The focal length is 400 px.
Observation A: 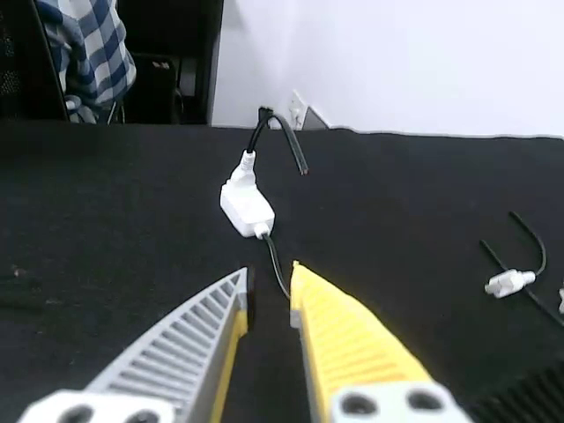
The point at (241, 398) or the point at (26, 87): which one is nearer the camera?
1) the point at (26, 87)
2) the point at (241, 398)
2)
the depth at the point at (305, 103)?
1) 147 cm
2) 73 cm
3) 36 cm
1)
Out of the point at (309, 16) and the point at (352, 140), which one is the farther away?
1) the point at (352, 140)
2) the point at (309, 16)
2)
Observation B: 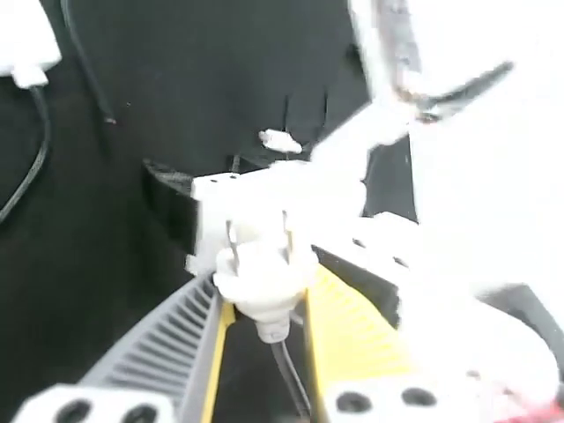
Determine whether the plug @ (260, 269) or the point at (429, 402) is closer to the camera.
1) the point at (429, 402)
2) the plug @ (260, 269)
1)
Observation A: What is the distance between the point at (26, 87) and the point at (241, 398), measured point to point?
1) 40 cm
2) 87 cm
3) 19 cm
1)
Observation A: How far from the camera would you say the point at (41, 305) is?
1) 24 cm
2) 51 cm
1)
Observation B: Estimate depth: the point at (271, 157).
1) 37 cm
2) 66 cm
1)
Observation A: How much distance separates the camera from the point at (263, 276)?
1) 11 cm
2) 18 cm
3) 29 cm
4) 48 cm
3)
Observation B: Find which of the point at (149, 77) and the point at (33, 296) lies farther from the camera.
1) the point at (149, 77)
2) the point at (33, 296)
1)
